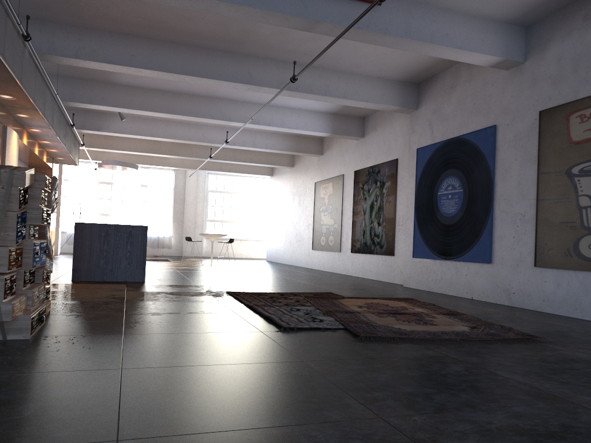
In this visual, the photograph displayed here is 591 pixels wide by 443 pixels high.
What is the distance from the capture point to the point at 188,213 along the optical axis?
73.1ft

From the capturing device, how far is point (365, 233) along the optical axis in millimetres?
12390

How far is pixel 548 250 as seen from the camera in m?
6.68

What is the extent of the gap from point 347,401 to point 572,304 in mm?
4816

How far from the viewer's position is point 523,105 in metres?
7.25

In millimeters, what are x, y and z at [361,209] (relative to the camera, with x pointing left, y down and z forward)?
(-1087, -572, 12707)

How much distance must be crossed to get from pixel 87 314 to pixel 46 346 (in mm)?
1510

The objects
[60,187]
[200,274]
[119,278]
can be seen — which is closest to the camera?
[119,278]

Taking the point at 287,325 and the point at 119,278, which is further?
the point at 119,278

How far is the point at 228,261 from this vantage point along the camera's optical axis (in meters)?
19.2

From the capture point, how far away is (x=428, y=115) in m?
9.58

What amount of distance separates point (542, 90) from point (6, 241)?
6517mm

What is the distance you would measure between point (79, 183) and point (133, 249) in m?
14.1

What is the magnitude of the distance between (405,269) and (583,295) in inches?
166

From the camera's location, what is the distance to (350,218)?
13287 mm

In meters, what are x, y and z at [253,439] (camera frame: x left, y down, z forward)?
(0.25, 0.80, 1.98)

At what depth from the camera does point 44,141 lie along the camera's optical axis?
10.9 metres

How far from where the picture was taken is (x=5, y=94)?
730 cm

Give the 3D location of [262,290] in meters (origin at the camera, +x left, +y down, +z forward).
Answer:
(0.87, 0.91, 8.08)

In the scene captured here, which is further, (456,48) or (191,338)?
(456,48)

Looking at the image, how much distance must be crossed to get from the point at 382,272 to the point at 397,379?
28.1 feet

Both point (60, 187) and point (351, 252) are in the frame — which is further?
point (60, 187)

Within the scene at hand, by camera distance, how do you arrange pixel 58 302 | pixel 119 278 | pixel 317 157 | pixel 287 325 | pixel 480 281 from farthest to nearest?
1. pixel 317 157
2. pixel 119 278
3. pixel 480 281
4. pixel 58 302
5. pixel 287 325
